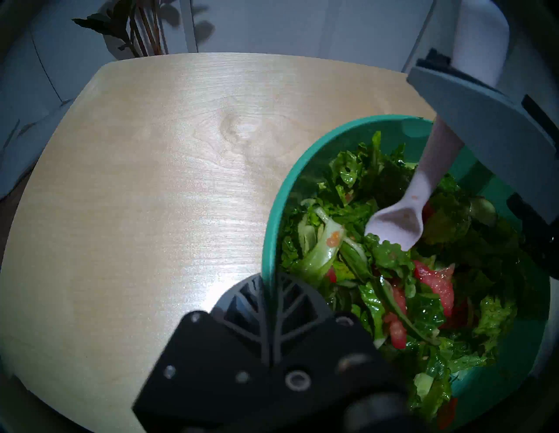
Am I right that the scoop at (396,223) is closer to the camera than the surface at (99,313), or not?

yes

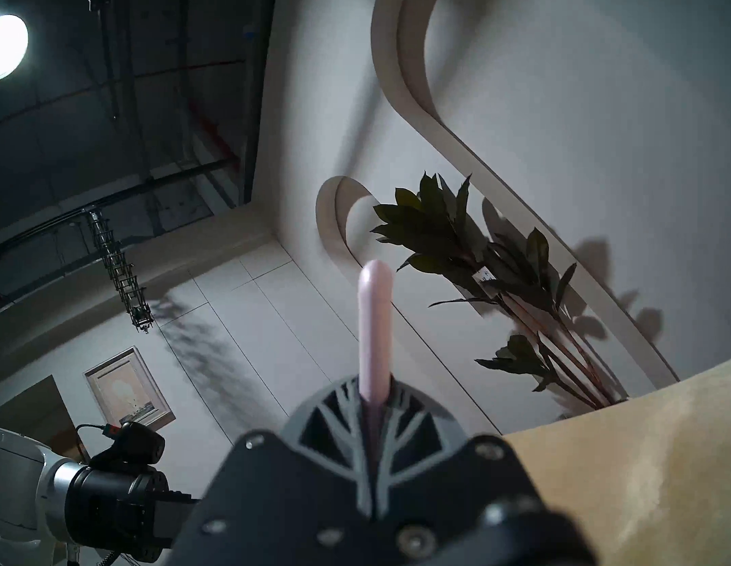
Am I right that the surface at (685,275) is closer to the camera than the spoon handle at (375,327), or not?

no

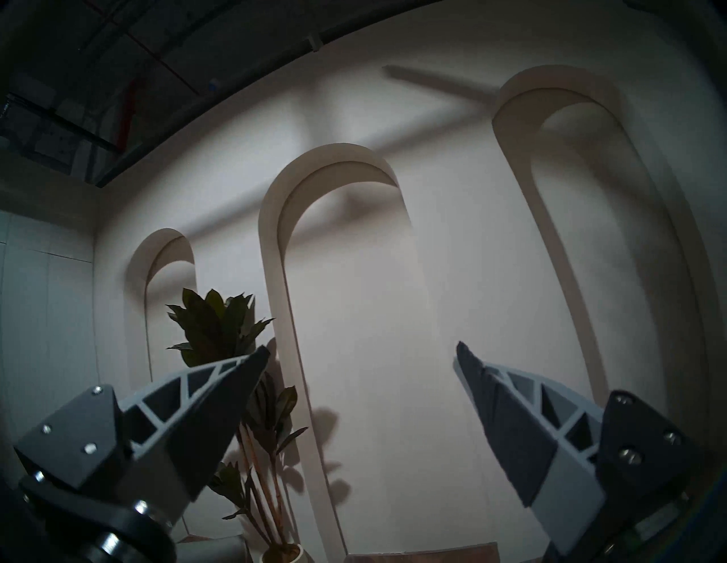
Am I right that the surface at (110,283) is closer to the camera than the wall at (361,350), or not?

no

